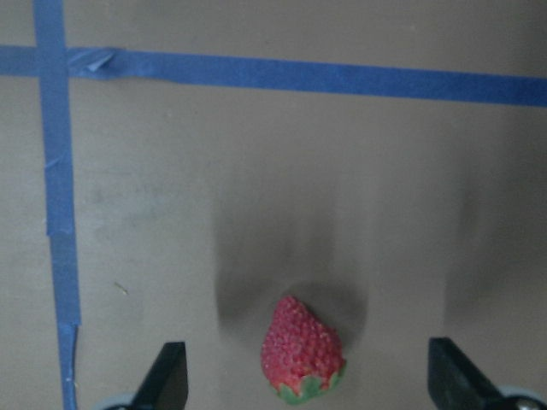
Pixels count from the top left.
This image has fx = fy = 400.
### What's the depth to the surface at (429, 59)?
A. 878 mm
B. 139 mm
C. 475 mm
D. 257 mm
B

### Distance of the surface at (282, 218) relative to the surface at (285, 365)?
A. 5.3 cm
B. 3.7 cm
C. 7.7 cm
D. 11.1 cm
A

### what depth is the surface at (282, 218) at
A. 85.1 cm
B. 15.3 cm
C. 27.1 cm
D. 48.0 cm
B

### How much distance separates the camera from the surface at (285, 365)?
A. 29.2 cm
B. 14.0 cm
B

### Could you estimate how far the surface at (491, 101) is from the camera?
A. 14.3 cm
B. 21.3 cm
A

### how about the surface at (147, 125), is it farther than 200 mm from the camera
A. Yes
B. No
B

